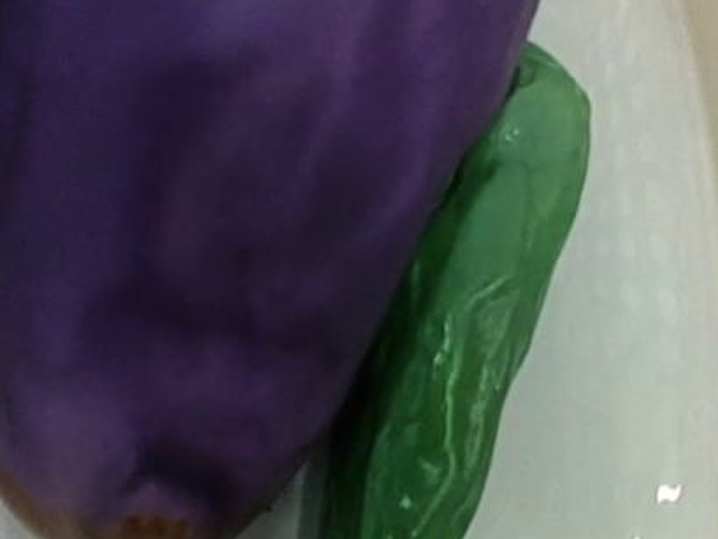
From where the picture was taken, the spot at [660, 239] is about 116 mm away.
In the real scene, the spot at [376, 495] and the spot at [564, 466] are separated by 49 mm, point to point.
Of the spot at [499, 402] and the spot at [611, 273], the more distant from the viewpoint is the spot at [611, 273].
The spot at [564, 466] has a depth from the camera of 108 mm.
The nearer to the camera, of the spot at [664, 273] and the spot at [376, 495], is the spot at [376, 495].
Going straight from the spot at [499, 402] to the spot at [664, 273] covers 59 mm.
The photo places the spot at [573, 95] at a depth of 85 mm.
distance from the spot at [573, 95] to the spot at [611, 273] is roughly 44 mm
